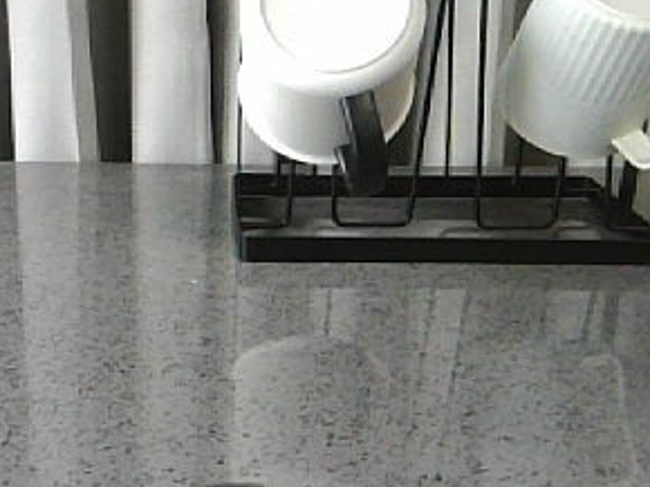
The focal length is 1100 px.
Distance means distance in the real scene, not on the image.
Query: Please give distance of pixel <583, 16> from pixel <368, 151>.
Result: Roughly 12 centimeters.
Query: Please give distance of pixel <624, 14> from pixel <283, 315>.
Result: Roughly 20 centimeters.
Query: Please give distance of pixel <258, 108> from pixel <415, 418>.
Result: Roughly 20 centimeters.
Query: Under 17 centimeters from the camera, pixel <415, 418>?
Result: No
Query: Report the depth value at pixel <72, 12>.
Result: It's about 73 centimeters away.
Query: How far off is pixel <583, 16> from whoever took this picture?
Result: About 53 centimeters from the camera.
